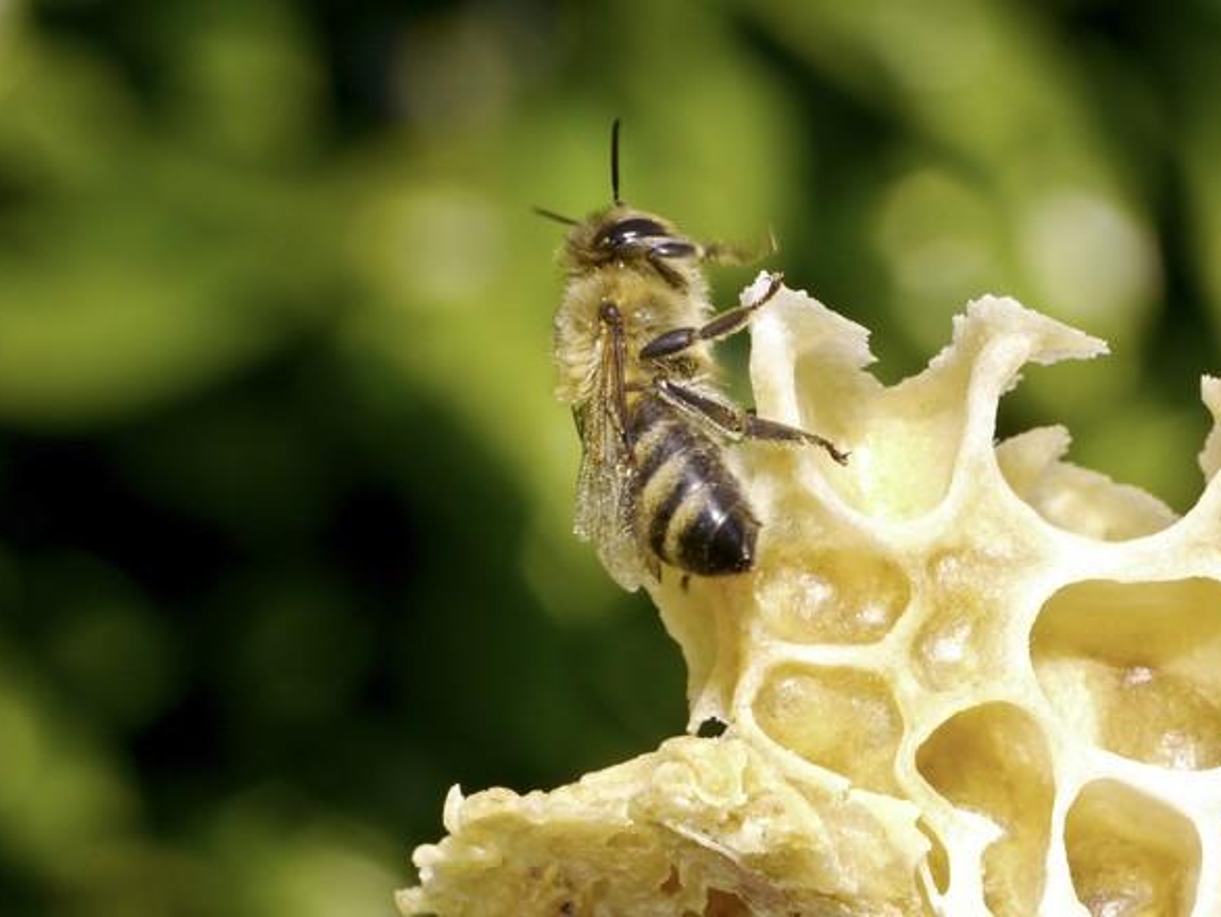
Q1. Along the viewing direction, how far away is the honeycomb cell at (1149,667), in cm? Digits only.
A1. 8.7

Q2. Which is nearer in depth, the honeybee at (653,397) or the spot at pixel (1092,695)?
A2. spot at pixel (1092,695)

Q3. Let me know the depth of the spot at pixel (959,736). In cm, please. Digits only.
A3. 8.5

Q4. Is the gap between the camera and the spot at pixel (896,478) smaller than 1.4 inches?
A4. No

